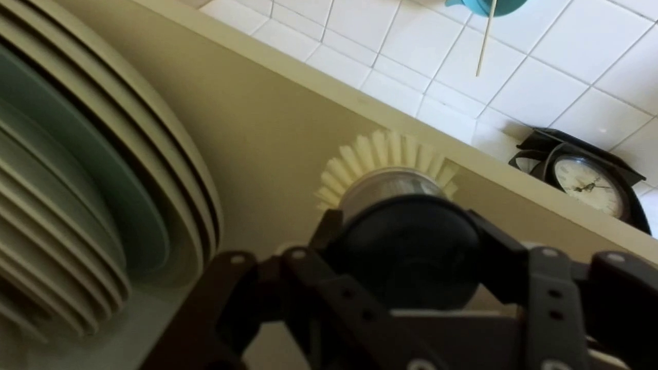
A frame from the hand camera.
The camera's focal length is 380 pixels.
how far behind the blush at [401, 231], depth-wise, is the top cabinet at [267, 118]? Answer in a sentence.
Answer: Taking the blush at [401, 231] as the reference, the top cabinet at [267, 118] is farther away by 0.086 m.
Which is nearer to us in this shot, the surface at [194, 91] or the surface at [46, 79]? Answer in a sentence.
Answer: Of the surface at [194, 91] and the surface at [46, 79], the camera is closer to the surface at [46, 79].
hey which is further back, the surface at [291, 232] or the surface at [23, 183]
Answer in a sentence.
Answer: Of the surface at [291, 232] and the surface at [23, 183], the more remote from the camera is the surface at [291, 232].
